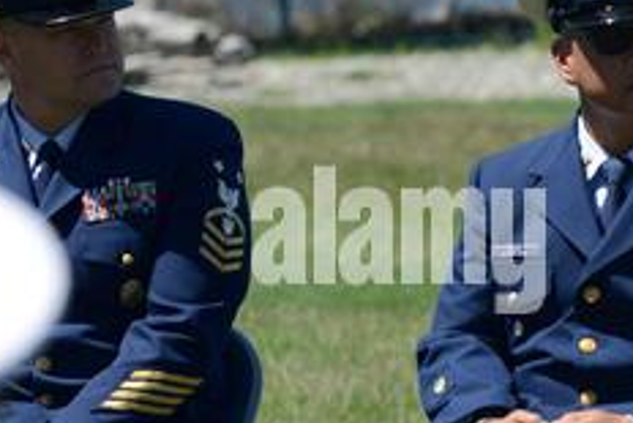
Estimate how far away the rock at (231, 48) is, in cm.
2043.0
